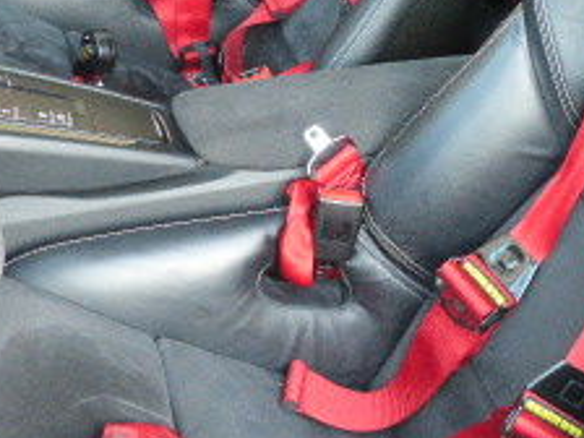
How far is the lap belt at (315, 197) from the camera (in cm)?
125.4
